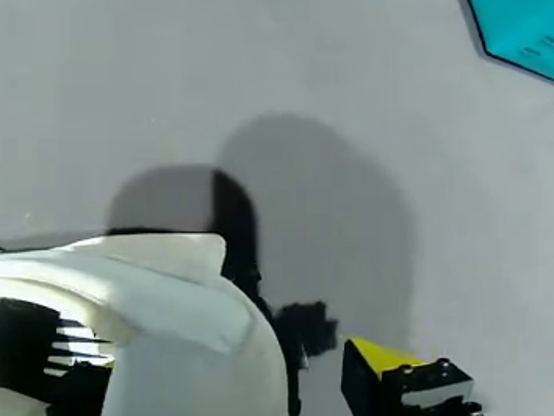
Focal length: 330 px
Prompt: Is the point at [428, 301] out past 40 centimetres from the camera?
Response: no

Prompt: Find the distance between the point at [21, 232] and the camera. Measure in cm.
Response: 13.7 centimetres

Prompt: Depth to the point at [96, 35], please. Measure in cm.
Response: 14.9 centimetres

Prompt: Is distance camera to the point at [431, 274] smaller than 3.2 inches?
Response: no

